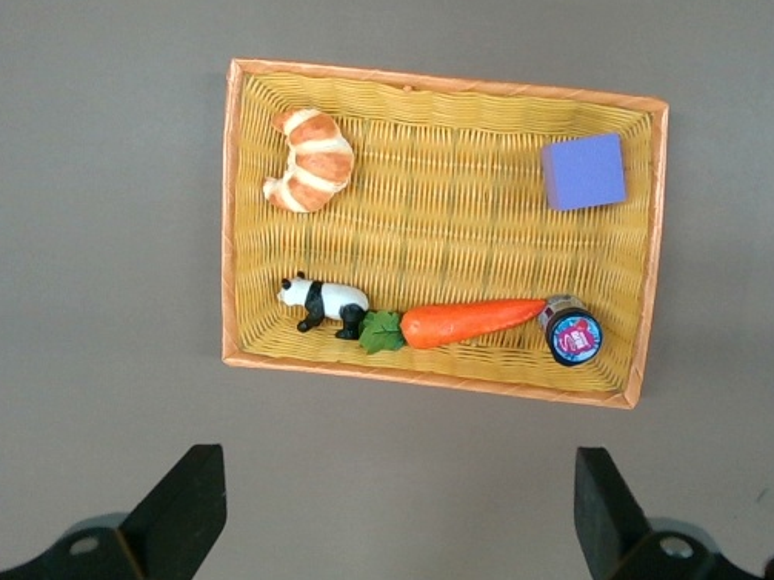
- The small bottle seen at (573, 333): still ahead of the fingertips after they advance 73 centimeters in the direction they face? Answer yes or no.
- No
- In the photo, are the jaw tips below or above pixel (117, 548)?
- Above
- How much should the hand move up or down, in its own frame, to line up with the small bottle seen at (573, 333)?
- 3.4 centimeters down
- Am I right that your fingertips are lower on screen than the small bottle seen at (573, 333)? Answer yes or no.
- Yes
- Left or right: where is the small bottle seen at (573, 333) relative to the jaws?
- Right
